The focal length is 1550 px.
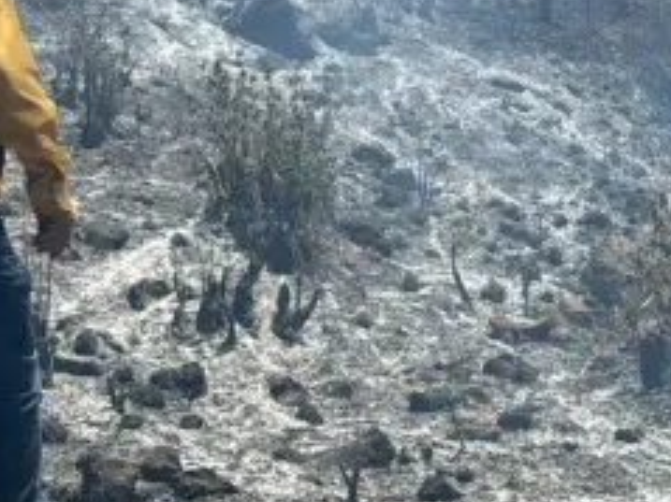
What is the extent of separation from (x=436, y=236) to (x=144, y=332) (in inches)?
134

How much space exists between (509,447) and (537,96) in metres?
8.64

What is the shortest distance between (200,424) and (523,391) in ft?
6.44

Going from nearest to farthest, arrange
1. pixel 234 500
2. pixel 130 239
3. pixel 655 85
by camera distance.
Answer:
1. pixel 234 500
2. pixel 130 239
3. pixel 655 85

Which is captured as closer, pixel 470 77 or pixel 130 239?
pixel 130 239

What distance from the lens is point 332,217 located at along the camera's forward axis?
9765 mm

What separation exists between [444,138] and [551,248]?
262cm

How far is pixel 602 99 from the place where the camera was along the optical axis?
15304mm

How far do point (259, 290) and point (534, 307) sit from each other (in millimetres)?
1794

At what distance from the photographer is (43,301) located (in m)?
6.75

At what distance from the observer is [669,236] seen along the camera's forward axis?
9023 millimetres

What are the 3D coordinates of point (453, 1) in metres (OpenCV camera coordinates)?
(1.40, -2.98, 18.36)

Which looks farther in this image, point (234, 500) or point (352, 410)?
point (352, 410)

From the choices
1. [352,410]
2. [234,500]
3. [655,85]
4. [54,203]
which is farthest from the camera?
[655,85]

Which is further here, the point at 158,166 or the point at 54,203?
the point at 158,166

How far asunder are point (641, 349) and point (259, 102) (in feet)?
18.2

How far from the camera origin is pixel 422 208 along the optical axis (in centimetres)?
1100

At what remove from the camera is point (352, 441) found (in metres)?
6.23

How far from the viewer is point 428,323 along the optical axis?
28.3 feet

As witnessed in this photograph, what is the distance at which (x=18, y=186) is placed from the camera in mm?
9174

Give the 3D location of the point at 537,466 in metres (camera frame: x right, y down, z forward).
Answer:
(0.80, 0.85, 6.14)

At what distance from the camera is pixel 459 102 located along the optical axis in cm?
1395

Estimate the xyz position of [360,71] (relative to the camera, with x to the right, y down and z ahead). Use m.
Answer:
(0.23, -1.66, 14.33)
